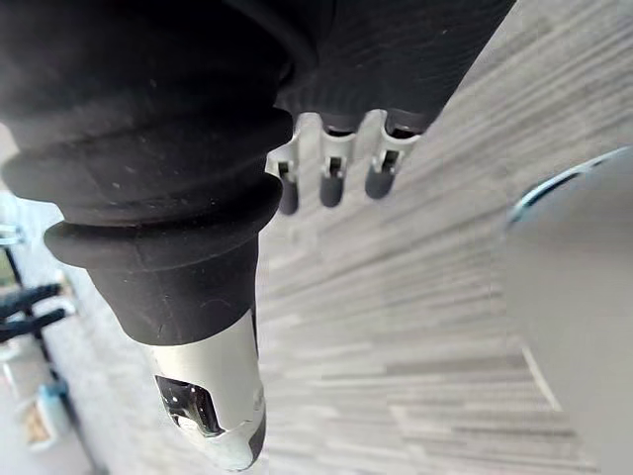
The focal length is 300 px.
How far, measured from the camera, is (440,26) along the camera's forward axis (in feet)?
0.21

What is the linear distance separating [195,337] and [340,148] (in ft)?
0.36

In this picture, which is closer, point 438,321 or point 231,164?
point 231,164

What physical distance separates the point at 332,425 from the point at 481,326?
0.55m

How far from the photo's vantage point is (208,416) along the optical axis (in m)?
0.07

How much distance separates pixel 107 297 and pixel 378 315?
674 mm

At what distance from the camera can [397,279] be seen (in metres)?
0.64

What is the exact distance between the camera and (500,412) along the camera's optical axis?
22.45 inches

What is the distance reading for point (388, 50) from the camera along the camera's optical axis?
66 millimetres

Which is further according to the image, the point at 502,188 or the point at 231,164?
the point at 502,188

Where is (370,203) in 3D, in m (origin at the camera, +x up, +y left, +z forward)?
(0.105, -0.130, 0.635)

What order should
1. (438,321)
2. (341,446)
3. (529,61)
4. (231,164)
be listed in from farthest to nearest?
(341,446), (438,321), (529,61), (231,164)

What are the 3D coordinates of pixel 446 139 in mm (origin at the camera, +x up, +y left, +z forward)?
(195, -236, 513)

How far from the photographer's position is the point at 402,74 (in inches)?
2.98

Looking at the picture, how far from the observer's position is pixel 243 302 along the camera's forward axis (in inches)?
2.89

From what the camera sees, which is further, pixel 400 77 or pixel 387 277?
pixel 387 277

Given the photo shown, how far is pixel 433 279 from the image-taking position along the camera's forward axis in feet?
1.94

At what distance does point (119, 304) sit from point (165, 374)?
1.9 cm

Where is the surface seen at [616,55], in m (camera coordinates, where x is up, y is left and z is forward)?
(0.254, -0.395, 0.369)

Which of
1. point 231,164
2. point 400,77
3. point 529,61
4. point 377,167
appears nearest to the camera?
point 231,164

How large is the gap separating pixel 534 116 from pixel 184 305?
558mm

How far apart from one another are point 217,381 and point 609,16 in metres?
0.60

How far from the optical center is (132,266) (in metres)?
0.05
